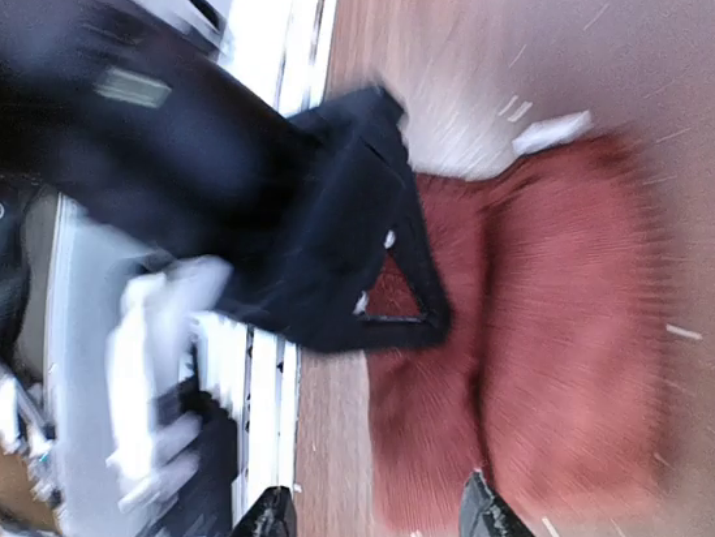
**How far do you reckon the surface at (x=194, y=97) is from the surface at (x=308, y=267), in centimeters? Reply in plain English.**
The distance from the surface at (x=194, y=97) to the surface at (x=308, y=267) is 4.8 cm.

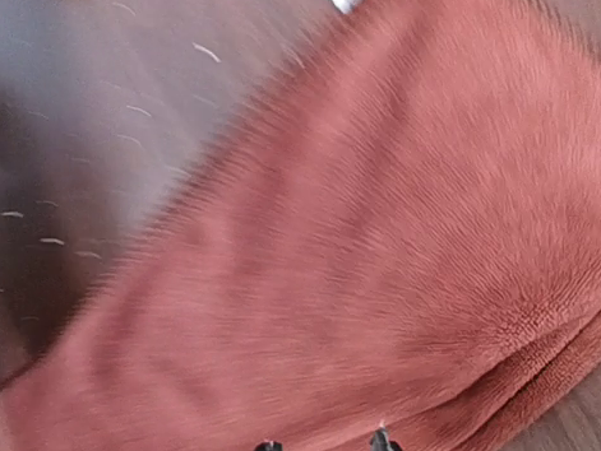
**How far do you reckon the surface at (x=40, y=214) is from the surface at (x=410, y=121), in centimeters? Reply in plain English.**
The distance from the surface at (x=40, y=214) to the surface at (x=410, y=121) is 21.2 cm.

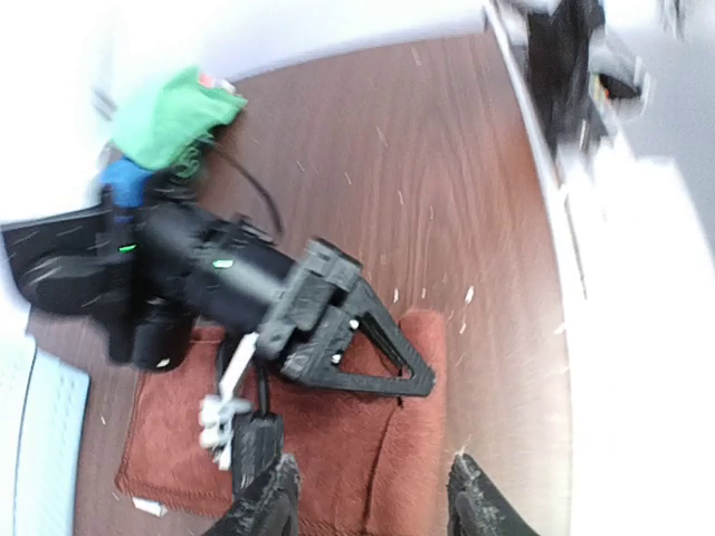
**How far do you reckon the surface at (x=144, y=155) is from the surface at (x=513, y=297), in centimeters? Reply in plain English.**
The distance from the surface at (x=144, y=155) to the surface at (x=513, y=297) is 42.3 cm.

